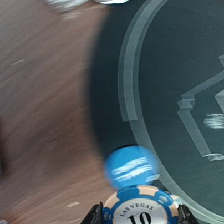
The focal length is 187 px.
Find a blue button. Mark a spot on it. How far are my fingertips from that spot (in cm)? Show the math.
Where the fingertips would meet: pixel (139, 214), depth ≈ 9.3 cm
Blue button: pixel (131, 167), depth ≈ 19.4 cm
Ahead = object depth - fingertip depth = 19.4 - 9.3 = 10.1 cm
Right of the fingertips ≈ -0.8 cm
Down from the fingertips ≈ 0.0 cm
Straight-line distance = sqrt(ahead^2 + right^2 + down^2) = sqrt(10.1^2 + (-0.8)^2 + 0.0^2) = 10.1 cm
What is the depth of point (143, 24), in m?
0.216
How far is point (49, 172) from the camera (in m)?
0.198
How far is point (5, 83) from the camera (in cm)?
20.9
